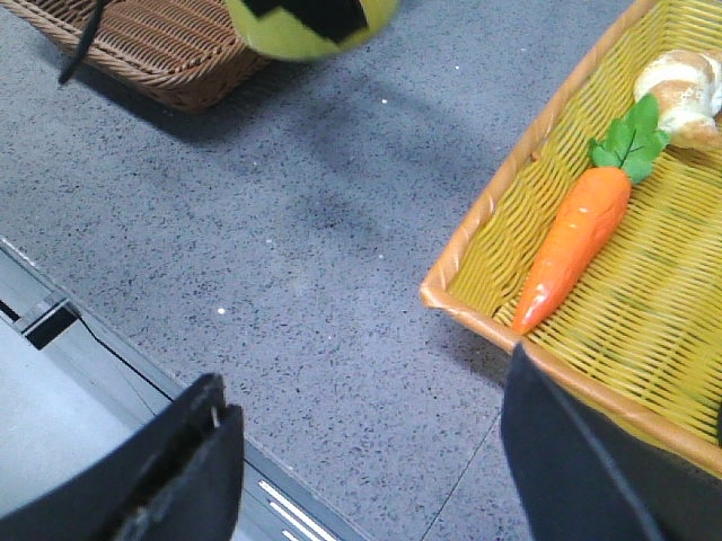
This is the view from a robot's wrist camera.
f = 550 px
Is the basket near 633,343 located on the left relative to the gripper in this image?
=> No.
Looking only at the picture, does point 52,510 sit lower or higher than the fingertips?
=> Lower.
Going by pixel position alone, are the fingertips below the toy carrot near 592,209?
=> Yes.
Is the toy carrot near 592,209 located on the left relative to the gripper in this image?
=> No.
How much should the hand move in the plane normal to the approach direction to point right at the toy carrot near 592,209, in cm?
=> 14.7 cm to the right, then 2.6 cm down.
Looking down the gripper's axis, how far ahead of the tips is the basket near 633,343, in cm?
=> Roughly 20.5 cm.
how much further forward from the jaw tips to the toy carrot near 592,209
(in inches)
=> Roughly 9.9 in.
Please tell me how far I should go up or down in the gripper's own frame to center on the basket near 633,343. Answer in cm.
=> 9.8 cm down.
